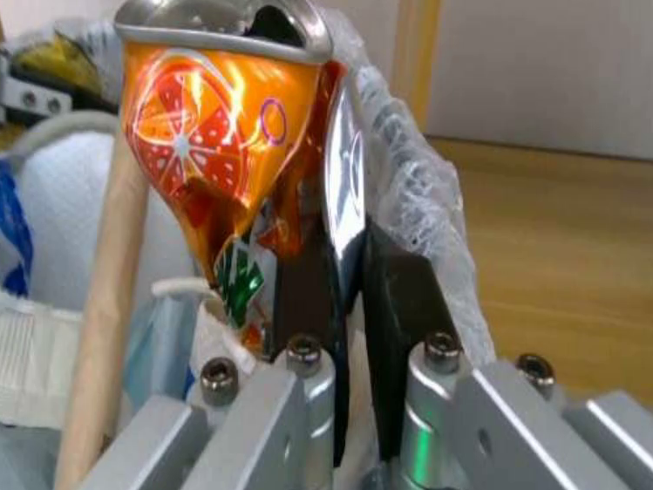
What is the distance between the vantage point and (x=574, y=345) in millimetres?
533

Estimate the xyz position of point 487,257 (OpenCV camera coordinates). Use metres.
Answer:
(0.220, 0.012, 0.582)

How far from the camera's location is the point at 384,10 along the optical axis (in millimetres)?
872

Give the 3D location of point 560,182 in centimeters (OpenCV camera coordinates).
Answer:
(40.4, -8.1, 74.3)

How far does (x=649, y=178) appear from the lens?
76.2cm

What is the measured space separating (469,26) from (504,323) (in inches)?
19.30

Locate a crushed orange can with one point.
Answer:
(224,125)

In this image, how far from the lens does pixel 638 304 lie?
1.762 feet

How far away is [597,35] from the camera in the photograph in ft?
2.72

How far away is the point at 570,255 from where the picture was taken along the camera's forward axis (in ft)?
1.97

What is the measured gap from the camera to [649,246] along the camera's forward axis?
2.050ft

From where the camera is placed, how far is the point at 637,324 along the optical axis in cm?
51.5
